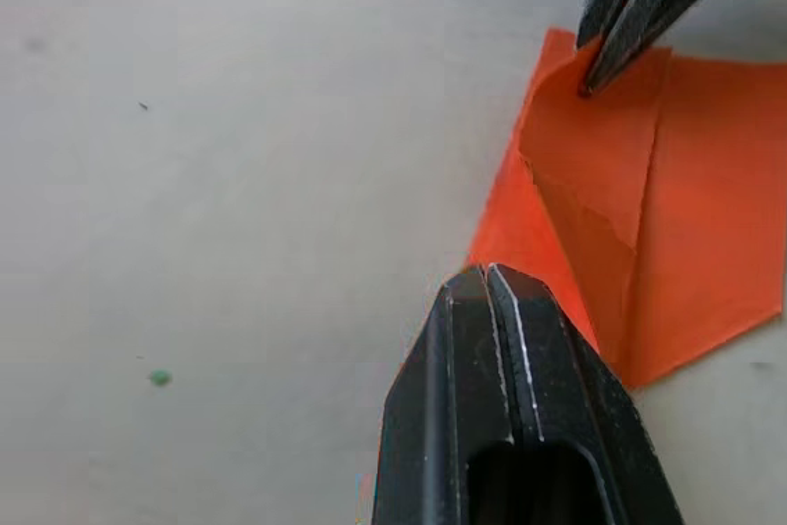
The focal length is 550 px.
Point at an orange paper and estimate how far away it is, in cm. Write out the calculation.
Pixel: (640, 196)
Edge pixels: (491, 191), (786, 237)
Span in the image = sqrt((786 - 491)^2 + (237 - 191)^2) = 299 px
Actual span: about 7.6 cm
Distance = focal length * actual span / span in the image = 550 * 7.6 / 299 = 14.0 cm
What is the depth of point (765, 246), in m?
0.136
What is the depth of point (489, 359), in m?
0.067
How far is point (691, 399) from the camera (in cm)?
11.8
